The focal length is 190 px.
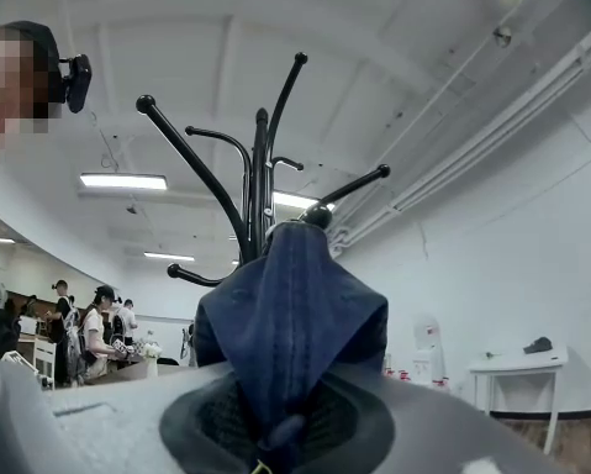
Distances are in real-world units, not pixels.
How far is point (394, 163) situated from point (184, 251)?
18.114 feet

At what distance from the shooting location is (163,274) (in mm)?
4758

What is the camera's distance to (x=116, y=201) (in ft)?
9.69

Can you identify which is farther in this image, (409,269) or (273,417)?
(409,269)

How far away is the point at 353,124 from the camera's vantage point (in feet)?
8.34

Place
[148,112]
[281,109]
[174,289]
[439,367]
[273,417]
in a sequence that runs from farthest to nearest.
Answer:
[174,289]
[439,367]
[281,109]
[148,112]
[273,417]

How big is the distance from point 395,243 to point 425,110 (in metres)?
2.09

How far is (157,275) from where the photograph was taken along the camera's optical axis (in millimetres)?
4690

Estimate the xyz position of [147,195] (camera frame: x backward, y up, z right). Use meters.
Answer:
(-3.030, 0.894, -2.865)

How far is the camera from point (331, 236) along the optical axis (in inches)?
161.28

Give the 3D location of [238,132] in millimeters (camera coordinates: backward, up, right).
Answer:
(-2503, 1536, -798)

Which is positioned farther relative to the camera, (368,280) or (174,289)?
(174,289)

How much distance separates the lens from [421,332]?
214.8 cm

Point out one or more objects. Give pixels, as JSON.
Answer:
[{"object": "cap", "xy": [290, 317]}]

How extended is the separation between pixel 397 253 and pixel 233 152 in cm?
313.3

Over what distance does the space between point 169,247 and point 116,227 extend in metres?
1.56

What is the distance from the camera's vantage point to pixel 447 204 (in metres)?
2.25

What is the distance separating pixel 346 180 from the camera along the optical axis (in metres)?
3.44
